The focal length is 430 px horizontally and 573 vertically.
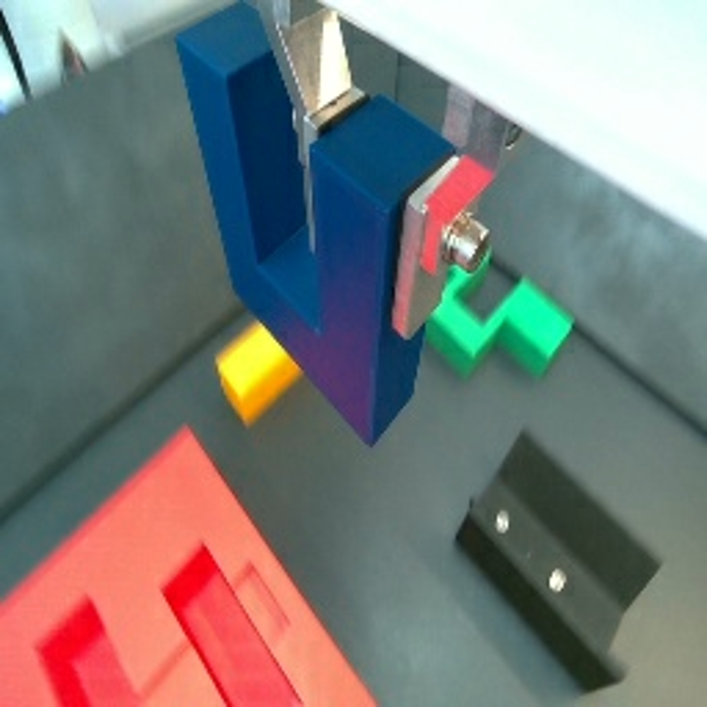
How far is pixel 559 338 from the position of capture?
41.8 centimetres

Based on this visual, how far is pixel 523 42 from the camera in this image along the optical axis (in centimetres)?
6.8

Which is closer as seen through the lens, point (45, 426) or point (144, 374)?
point (45, 426)

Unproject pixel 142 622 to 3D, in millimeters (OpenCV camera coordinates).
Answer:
(-129, 127, 272)

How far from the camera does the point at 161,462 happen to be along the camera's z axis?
1.054ft

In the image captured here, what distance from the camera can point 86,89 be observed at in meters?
0.366

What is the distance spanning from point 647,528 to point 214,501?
358 millimetres

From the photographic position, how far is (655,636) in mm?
327

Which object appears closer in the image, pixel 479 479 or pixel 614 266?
pixel 479 479

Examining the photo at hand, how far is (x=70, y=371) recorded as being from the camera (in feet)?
1.222

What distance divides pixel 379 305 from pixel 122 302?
1.089 feet

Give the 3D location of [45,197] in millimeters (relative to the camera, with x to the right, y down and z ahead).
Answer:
(-250, -100, 358)

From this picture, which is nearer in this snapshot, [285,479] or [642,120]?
[642,120]

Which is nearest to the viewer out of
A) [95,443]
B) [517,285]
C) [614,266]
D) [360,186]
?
[360,186]

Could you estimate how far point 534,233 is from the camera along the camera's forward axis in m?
0.478

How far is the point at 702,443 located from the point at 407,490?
286mm

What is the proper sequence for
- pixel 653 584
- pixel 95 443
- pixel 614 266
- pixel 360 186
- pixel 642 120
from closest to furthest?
pixel 642 120, pixel 360 186, pixel 653 584, pixel 95 443, pixel 614 266

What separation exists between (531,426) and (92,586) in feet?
1.215

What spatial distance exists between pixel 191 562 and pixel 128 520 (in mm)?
50

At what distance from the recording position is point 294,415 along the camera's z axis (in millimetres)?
407

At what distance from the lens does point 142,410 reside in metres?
0.404

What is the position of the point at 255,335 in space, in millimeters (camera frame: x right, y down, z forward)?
(-83, -15, 401)

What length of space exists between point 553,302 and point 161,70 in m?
0.437
